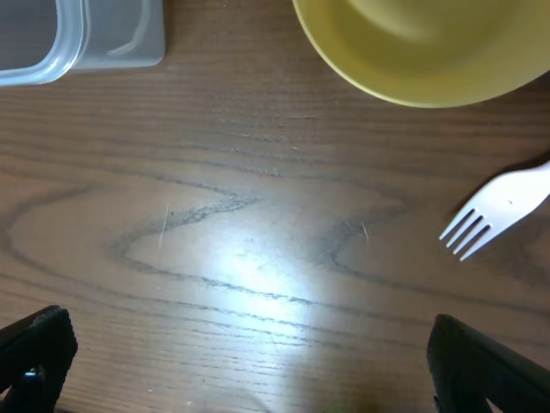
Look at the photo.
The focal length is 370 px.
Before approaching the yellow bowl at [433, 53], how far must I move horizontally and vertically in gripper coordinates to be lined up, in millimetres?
Right 91 mm, up 64 mm
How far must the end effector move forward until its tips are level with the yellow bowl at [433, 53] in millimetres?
About 122 mm
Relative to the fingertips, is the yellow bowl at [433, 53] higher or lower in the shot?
Higher
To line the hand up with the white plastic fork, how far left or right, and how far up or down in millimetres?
Right 137 mm, up 0 mm
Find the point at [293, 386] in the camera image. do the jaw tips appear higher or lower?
Higher
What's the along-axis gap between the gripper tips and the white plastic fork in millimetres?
About 102 mm
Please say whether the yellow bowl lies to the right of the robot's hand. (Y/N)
Y
